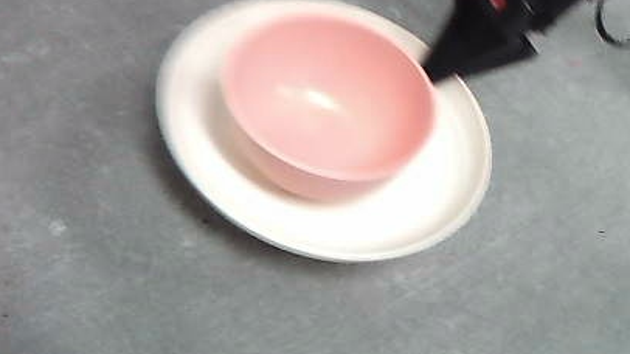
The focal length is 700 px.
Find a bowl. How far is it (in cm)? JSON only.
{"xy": [326, 103], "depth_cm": 48.6}
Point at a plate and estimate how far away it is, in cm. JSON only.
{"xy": [379, 213], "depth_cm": 46.0}
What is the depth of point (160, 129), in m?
0.46
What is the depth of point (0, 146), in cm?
41.6
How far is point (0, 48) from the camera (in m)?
0.46
